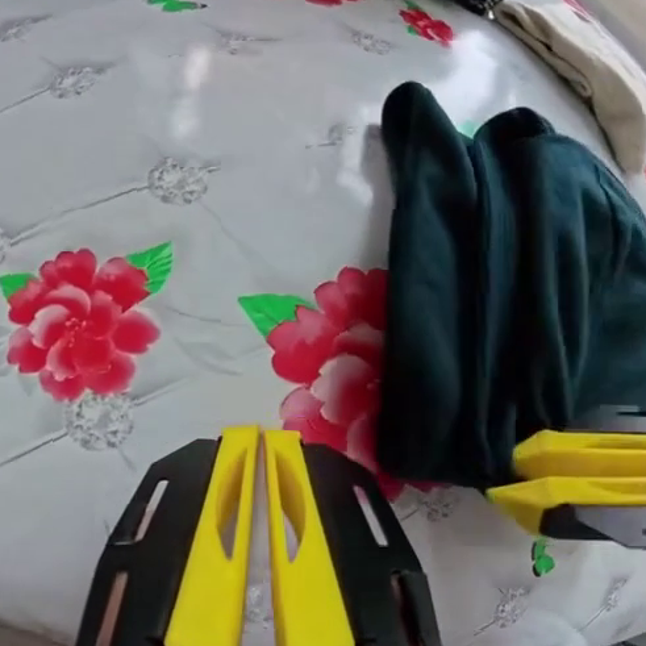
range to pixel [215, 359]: 166 millimetres.
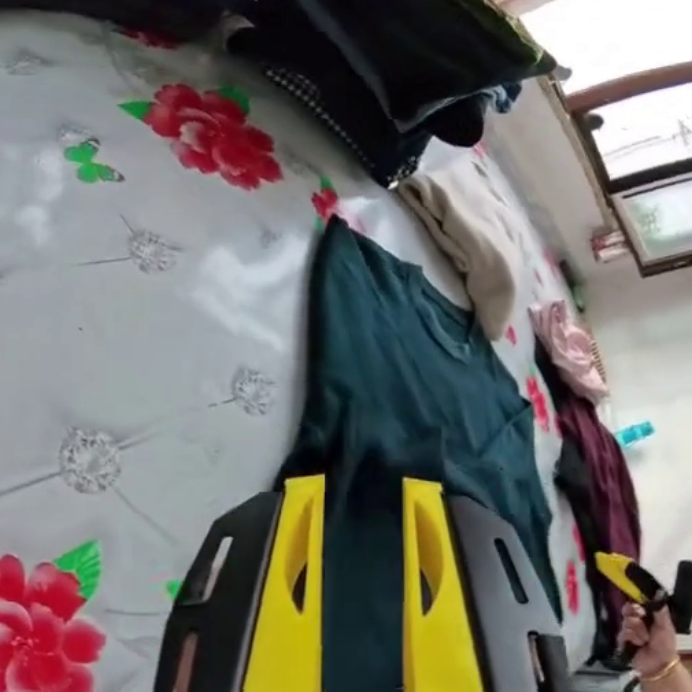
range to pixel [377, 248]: 412 millimetres.
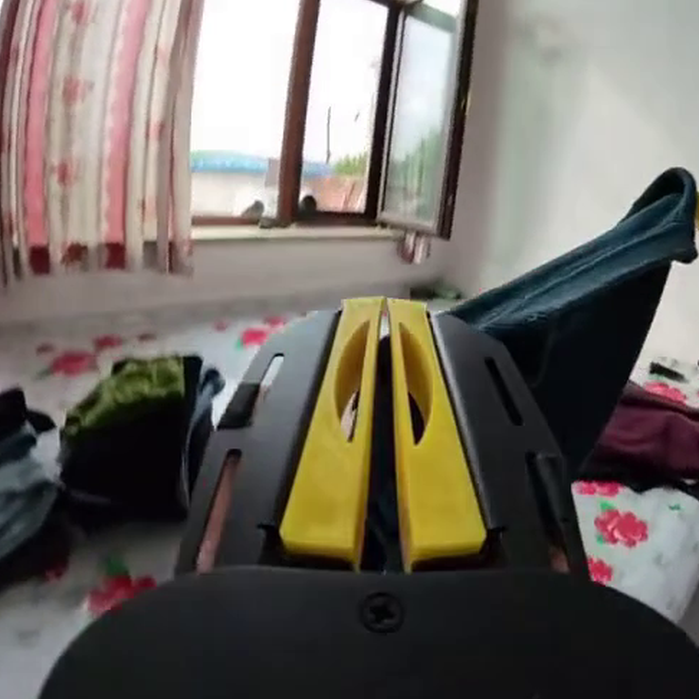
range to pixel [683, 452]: 861 millimetres.
